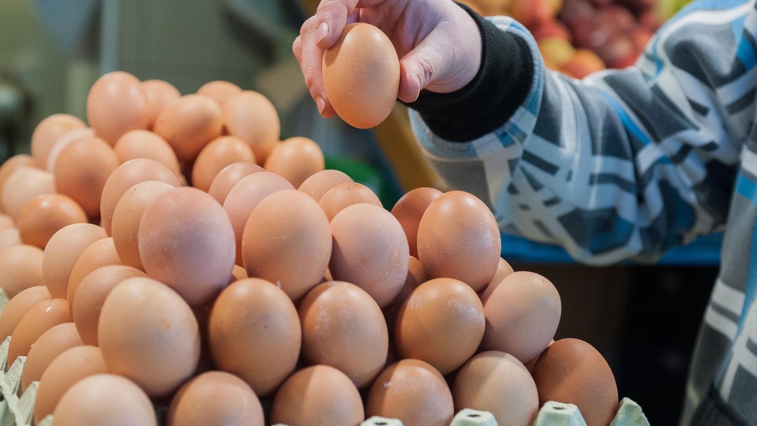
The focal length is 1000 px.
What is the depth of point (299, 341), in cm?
48.4
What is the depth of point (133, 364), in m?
0.450
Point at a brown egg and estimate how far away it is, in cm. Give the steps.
Pixel: (149, 335)
Edges: (122, 282), (175, 388)
Size in pixels = sqrt((175 - 122)^2 + (388 - 282)^2) = 119 px
True size ≈ 5.4 cm
Distance from the camera = focal length * true size / size in pixels = 1000 * 5.4 / 119 = 45.4 cm
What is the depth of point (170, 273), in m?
0.472
